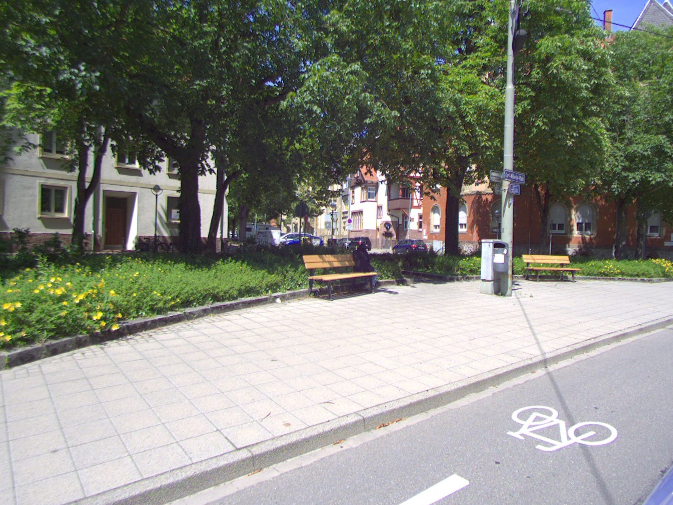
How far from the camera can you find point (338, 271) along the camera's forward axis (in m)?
10.4

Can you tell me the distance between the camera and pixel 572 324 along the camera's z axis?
761 cm

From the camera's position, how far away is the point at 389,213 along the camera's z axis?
57.9m

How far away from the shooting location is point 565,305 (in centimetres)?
960

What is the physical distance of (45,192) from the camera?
26983 millimetres

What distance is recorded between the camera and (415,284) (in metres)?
11.9

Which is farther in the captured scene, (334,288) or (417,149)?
(417,149)

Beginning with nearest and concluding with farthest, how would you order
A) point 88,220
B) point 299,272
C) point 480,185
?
1. point 299,272
2. point 88,220
3. point 480,185

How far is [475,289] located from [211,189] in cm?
2198

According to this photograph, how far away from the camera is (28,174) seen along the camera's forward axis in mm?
22158

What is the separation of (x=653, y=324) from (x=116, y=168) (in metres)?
26.0

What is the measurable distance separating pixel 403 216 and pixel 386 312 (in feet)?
166

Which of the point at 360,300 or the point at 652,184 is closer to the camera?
the point at 360,300

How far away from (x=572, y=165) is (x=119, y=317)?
1659 cm

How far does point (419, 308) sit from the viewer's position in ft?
26.8

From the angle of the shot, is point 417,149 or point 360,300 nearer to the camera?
point 360,300

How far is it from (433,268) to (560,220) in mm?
25390

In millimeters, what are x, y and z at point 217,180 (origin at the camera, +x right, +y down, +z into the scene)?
(-6797, -3958, 25106)

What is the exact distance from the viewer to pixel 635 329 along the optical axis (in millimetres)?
7519

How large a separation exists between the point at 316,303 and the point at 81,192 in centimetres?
1732

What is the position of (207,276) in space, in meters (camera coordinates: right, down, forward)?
(-2.25, 0.41, 7.72)

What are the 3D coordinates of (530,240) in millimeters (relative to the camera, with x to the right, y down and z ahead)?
(15791, -924, 35751)

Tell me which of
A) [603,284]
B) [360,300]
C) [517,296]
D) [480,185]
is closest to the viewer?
[360,300]
